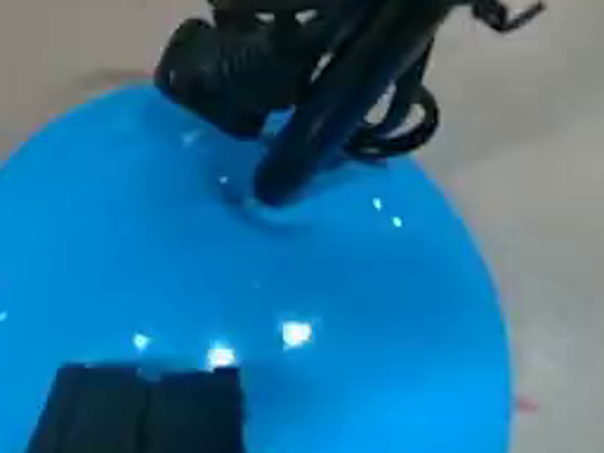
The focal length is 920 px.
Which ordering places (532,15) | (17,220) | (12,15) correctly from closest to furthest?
1. (17,220)
2. (12,15)
3. (532,15)

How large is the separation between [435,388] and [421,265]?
30 mm

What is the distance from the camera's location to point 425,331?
0.231m

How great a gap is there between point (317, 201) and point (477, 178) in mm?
54

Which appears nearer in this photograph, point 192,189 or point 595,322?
point 192,189

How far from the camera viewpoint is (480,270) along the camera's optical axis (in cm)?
23.9

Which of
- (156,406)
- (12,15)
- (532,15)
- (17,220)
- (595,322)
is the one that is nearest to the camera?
(156,406)

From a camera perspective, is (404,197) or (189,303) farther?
(404,197)

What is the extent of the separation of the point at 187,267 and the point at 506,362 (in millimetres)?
81

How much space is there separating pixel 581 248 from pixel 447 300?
0.051m

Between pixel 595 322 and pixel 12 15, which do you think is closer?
pixel 12 15

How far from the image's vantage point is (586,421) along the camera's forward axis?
246 millimetres

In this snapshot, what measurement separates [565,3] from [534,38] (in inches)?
0.74

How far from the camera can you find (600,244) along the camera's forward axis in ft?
0.867

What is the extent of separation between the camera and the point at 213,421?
130 millimetres

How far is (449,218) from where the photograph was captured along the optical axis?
240mm

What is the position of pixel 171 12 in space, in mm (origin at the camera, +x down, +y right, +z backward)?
(-59, -36, -248)

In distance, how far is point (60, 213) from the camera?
0.691 ft

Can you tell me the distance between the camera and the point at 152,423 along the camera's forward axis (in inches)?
5.08

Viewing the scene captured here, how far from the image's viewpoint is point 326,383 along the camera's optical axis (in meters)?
0.222

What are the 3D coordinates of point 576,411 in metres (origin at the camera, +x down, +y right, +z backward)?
(0.046, 0.069, -0.246)

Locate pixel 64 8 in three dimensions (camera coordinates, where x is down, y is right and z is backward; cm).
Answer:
(-5.9, -6.4, -23.9)

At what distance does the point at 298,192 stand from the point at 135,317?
0.159 ft
